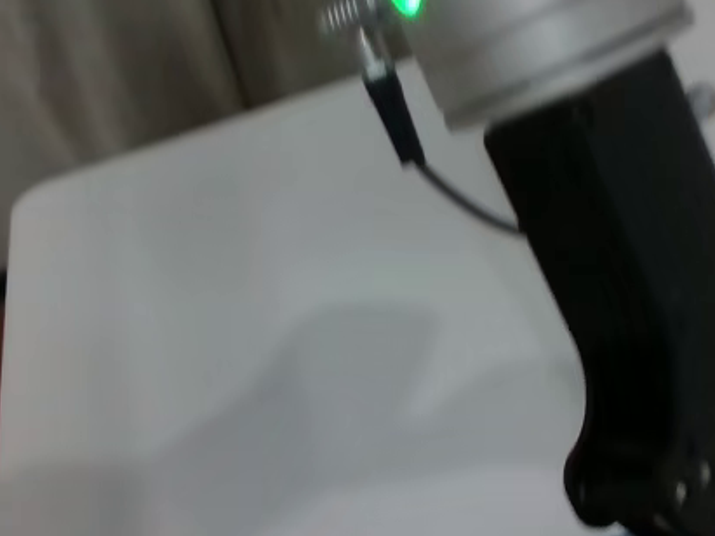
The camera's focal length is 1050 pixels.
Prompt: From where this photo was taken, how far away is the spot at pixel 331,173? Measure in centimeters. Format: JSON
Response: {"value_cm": 64.0}

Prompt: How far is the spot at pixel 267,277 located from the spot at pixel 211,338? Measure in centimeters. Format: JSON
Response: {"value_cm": 5.0}

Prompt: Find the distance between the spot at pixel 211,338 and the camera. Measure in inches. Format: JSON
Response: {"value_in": 21.3}

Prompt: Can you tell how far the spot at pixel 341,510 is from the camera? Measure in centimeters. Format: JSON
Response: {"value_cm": 42.9}

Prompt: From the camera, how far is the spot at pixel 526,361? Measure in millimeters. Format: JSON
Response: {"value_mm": 470}

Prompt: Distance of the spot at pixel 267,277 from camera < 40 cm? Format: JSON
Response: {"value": false}

